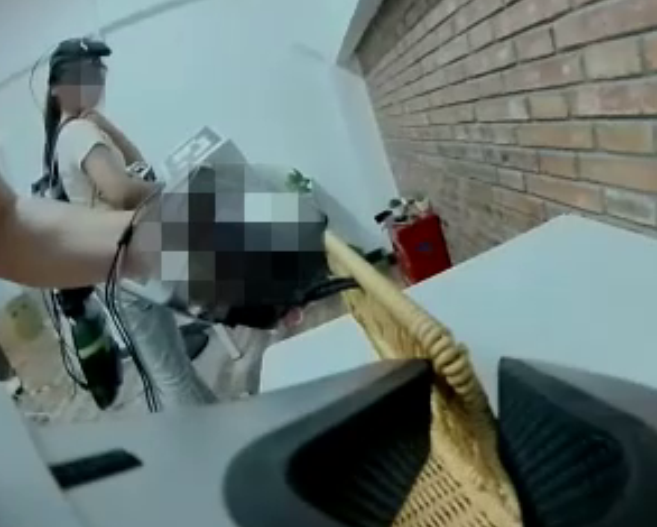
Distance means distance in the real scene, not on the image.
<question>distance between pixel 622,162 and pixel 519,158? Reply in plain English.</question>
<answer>It comes to 28.9 centimeters.</answer>
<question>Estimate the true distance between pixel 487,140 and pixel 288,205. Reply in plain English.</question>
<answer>Roughly 69.4 centimeters in a straight line.</answer>
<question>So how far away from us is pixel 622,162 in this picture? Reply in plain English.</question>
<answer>I'd estimate 34.5 centimeters.</answer>
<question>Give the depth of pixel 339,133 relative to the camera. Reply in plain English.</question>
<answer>Roughly 205.4 centimeters.</answer>
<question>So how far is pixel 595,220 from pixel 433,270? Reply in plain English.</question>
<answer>About 107.2 centimeters, straight-line.</answer>
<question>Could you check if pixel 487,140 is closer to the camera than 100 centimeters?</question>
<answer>yes</answer>
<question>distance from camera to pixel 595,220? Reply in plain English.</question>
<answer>It's 45.3 centimeters away.</answer>
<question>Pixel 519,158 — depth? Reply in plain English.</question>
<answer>Roughly 62.1 centimeters.</answer>
